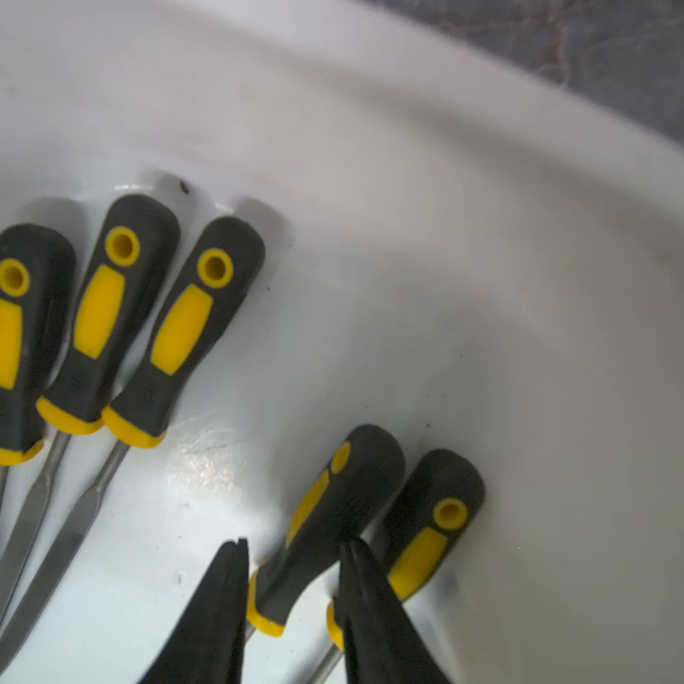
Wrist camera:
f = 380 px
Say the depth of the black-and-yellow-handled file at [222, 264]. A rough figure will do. Approximately 93 mm.
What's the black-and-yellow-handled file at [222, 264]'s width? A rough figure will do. roughly 15 mm
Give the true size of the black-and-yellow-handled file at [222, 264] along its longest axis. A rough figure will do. 63 mm, roughly.
